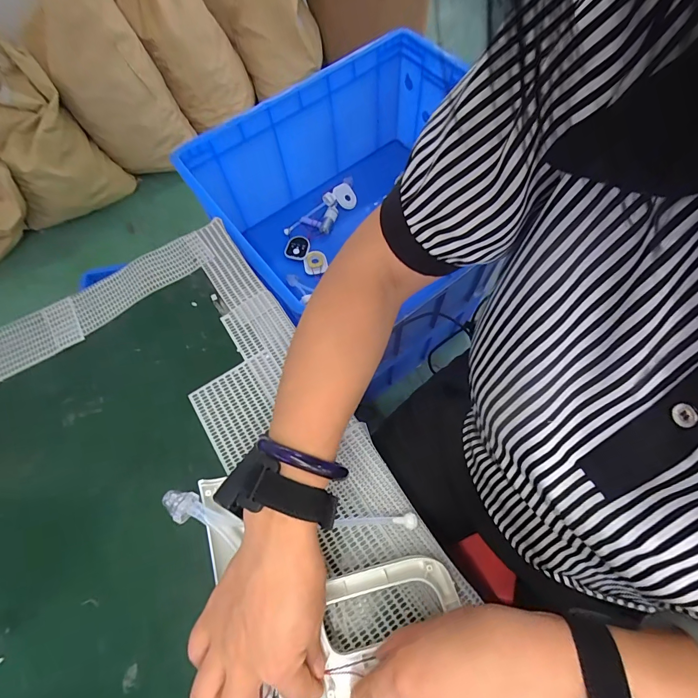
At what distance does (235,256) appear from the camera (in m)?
0.480

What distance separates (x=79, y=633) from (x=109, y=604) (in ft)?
0.097

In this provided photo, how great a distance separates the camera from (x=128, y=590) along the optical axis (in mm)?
334

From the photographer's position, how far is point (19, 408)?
412 millimetres

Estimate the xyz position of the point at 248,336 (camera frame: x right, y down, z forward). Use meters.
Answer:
(-0.114, -0.014, 0.426)

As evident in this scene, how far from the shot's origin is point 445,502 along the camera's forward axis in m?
0.488

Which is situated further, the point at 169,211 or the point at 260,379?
the point at 169,211

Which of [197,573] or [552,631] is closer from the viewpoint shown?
[552,631]

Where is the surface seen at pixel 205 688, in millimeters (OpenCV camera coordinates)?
(-92, 218, 241)

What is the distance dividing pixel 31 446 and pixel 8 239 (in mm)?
1439

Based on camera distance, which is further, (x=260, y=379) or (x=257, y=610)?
(x=260, y=379)

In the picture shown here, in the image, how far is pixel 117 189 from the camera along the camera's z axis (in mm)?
1473

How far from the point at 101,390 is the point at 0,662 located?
238mm

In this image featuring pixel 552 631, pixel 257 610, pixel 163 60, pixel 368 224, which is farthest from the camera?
pixel 163 60

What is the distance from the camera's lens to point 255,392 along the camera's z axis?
40.0 centimetres

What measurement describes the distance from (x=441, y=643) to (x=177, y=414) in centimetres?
31.1

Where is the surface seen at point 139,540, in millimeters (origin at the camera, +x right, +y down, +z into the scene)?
(-194, 177, 348)

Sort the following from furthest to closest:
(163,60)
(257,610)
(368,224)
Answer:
1. (163,60)
2. (368,224)
3. (257,610)

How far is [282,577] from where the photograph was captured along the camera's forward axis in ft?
0.780

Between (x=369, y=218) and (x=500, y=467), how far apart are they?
10.44 inches

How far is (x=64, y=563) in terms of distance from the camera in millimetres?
341

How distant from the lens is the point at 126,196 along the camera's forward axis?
1519 millimetres

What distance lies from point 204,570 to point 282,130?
0.715 meters
